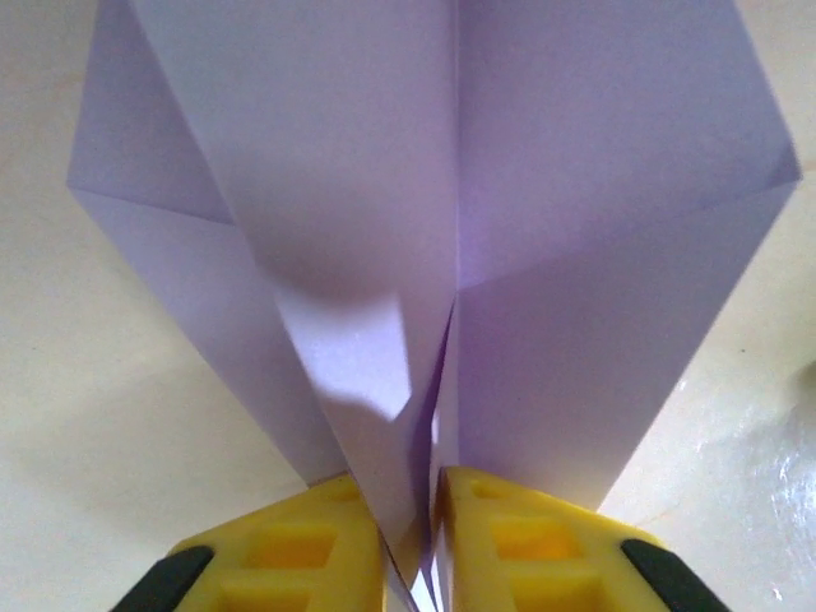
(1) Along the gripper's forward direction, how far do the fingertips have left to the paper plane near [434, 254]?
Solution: Looks like 0.015 metres.
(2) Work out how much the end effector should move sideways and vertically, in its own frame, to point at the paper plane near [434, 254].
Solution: Go 0.003 metres to the right and 0.042 metres up.
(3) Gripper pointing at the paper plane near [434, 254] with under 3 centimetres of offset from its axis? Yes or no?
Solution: No
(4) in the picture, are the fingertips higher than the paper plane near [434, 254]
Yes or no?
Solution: No.
